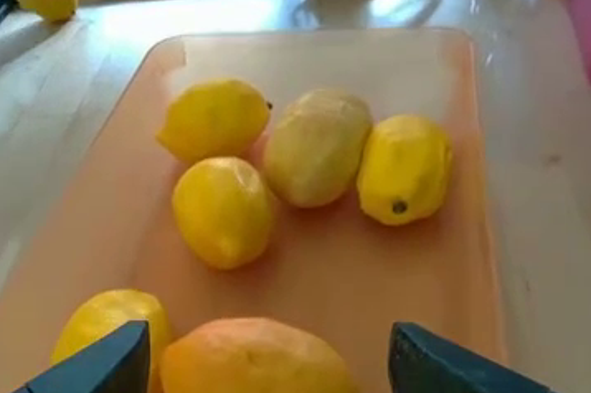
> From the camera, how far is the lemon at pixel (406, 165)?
I'd estimate 257 millimetres.
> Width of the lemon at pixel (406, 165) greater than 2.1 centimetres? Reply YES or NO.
YES
